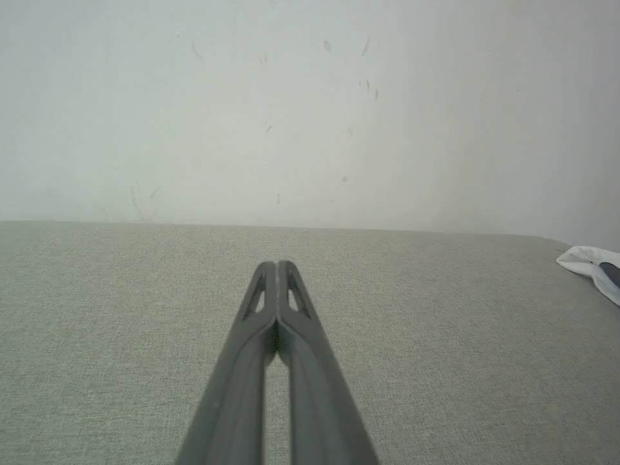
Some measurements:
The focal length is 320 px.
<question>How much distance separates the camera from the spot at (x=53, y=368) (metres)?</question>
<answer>Roughly 0.208 metres.</answer>
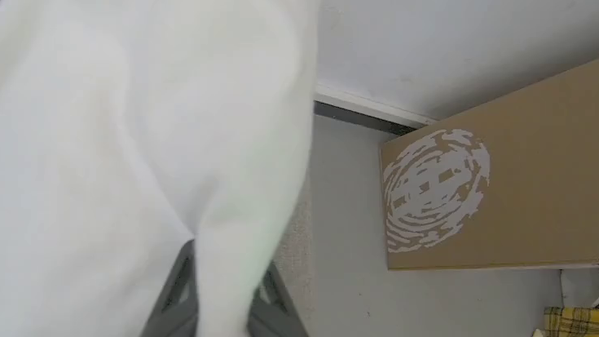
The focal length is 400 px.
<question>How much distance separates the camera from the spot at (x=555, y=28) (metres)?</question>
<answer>Roughly 0.587 metres.</answer>
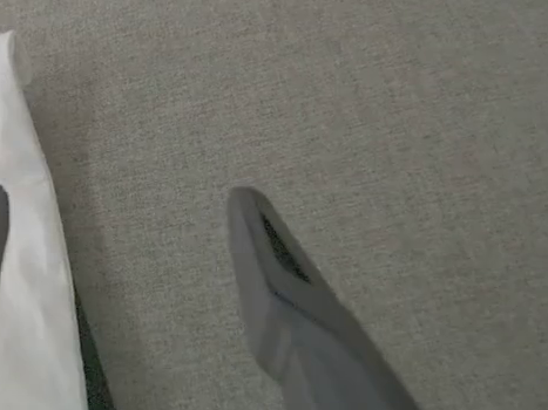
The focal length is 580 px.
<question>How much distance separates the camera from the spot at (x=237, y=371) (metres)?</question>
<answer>Roughly 0.198 metres.</answer>
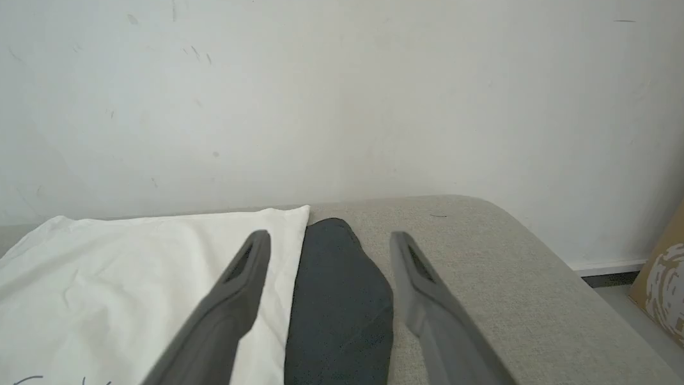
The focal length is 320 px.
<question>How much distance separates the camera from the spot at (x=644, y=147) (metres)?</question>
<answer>Roughly 0.604 metres.</answer>
